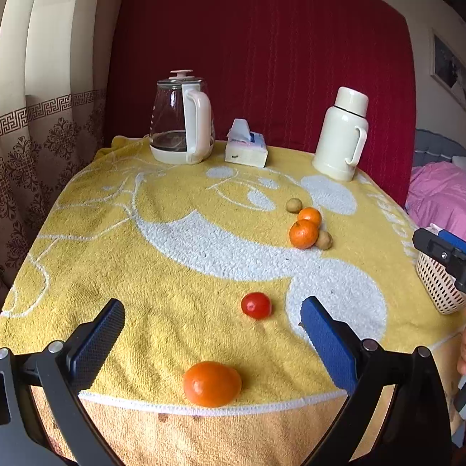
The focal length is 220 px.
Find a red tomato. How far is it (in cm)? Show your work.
Position in the image: (256, 305)
Edges: (240, 306), (272, 306)
Size in pixels = 272 − 240 = 32 px
Real size ≈ 3.0 cm
Depth = focal length × real size ÷ size in pixels = 220 × 3.0 ÷ 32 = 20.6 cm
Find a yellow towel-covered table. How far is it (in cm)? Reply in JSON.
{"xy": [178, 258], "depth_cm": 25.5}
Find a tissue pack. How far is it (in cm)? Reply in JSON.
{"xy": [246, 148], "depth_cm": 45.4}
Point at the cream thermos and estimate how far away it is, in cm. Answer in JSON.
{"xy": [341, 134], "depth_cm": 42.7}
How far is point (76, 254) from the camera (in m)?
0.240
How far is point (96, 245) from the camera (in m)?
0.253
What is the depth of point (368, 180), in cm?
52.3
